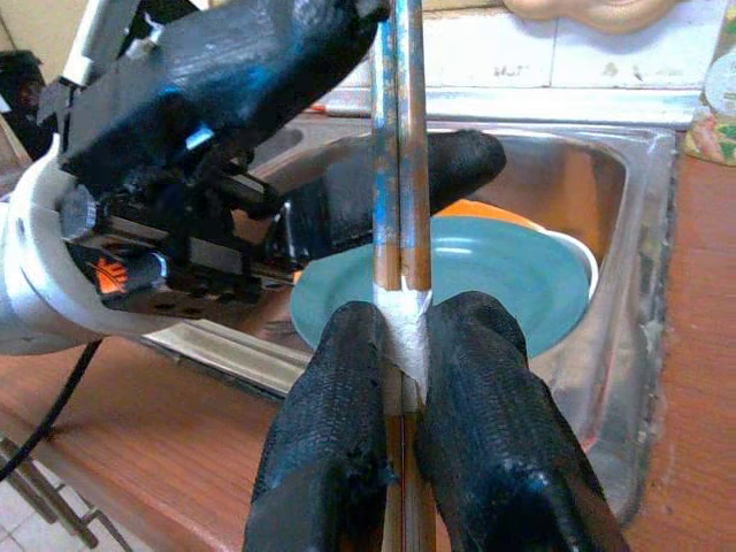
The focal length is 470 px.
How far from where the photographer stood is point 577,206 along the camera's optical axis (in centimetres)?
46.0

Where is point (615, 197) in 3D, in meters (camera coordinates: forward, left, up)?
(0.378, -0.204, 0.060)

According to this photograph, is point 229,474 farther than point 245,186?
Yes

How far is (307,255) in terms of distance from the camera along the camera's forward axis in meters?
0.16

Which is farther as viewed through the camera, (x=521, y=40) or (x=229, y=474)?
(x=521, y=40)

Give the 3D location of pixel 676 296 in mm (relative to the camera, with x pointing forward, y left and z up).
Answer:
(256, -173, -14)

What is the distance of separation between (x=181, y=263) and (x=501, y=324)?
87 mm

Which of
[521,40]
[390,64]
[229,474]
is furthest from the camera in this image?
[521,40]

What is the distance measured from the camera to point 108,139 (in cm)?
9.3

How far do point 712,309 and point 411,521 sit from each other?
0.24m

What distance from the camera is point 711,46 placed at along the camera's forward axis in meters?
0.45

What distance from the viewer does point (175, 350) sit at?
26.9cm

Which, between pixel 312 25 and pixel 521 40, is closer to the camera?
pixel 312 25

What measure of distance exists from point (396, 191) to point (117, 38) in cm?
11.0

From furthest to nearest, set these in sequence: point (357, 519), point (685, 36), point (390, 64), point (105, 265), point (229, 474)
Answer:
point (685, 36), point (229, 474), point (105, 265), point (390, 64), point (357, 519)

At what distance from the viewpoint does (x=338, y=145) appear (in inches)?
23.03

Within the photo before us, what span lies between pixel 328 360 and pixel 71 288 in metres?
0.10

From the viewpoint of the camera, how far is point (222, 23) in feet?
0.27

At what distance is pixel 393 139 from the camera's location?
0.11 m

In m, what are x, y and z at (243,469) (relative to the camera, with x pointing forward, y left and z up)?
(0.197, 0.053, -0.086)

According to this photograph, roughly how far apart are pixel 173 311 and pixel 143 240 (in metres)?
0.03

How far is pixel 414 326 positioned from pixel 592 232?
0.38 meters

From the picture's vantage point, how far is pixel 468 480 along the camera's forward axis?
2.36 inches
